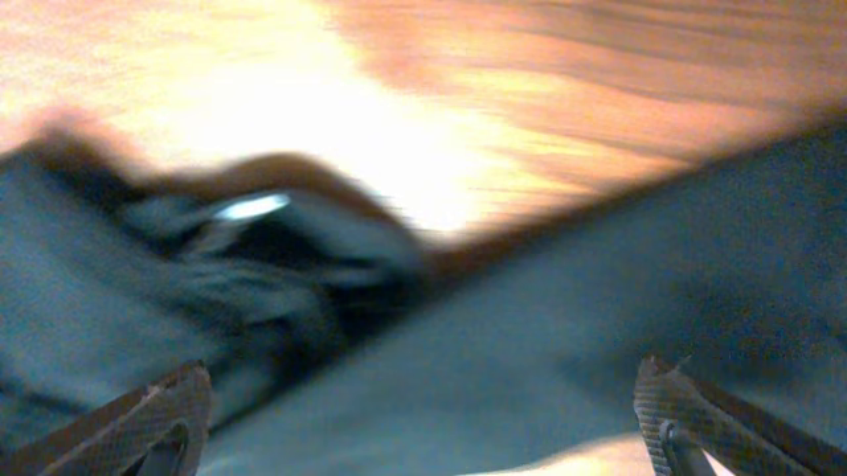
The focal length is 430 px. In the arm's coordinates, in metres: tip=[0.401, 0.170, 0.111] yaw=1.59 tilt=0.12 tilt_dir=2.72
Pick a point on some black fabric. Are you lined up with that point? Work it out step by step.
Black fabric: pixel (125, 304)
Going straight down, the gripper lands at: (407, 230)
Error right in the image ≈ -0.144 m
Error up in the image ≈ -0.038 m
Image right, in the arm's axes = (cos(yaw), sin(yaw)) = (cos(1.59), sin(1.59)) = (-0.019, 1.000)
Image up, in the arm's axes = (-sin(yaw), cos(yaw)) = (-1.000, -0.019)
Move = error right × image right + error up × image up = -0.144 × (-0.019, 1.000) + (-0.038) × (-1.000, -0.019) = (0.041, -0.143) m
New position = tip + move = (0.401, 0.170) + (0.041, -0.143) = (0.442, 0.027) m
Length of the move = √(0.041² + (-0.143)²) = 0.149 m
Lined up (within 0.02 m)? 0.149 ≥ 0.02, so no
